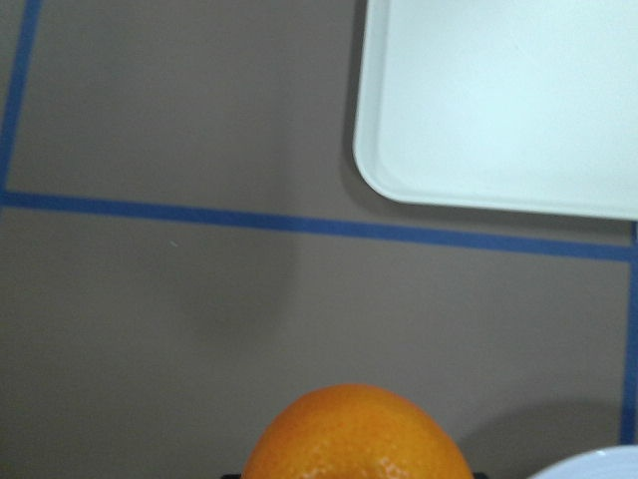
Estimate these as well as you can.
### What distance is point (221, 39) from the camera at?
Approximately 28.7 cm

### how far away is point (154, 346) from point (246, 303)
Approximately 5.8 cm

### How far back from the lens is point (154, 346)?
Approximately 26.7 cm

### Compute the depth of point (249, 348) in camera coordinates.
Approximately 26.7 cm

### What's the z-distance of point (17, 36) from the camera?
Approximately 28.6 cm

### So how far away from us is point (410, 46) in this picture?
Approximately 28.6 cm

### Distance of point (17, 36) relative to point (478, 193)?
Approximately 30.0 cm

